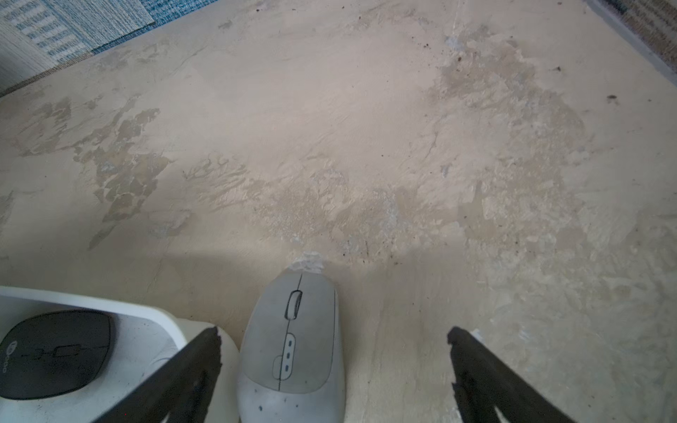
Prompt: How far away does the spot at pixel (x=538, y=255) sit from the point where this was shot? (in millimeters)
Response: 165

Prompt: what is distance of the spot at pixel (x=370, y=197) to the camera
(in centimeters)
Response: 20.6

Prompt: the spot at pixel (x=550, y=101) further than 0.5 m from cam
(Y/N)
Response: N.

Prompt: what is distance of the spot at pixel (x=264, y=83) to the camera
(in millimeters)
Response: 288

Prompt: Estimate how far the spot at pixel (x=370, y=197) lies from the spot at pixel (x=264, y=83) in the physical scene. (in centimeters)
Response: 19.5

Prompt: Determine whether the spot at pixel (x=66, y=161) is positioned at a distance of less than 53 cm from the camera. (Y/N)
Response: Y.

